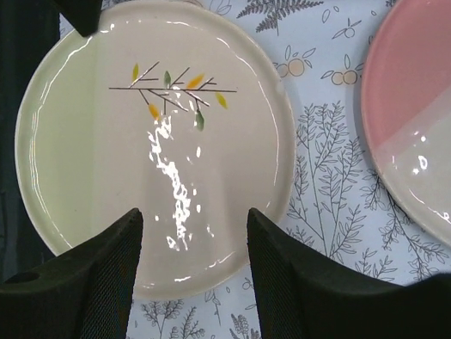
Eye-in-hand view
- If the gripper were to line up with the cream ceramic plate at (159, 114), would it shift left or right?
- left
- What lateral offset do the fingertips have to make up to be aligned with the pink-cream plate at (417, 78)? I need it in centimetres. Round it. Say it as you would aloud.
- right fourteen centimetres
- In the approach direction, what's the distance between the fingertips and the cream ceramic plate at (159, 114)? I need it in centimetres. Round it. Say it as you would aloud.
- eleven centimetres
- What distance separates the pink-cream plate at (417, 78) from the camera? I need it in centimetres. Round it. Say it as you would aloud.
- twenty-one centimetres
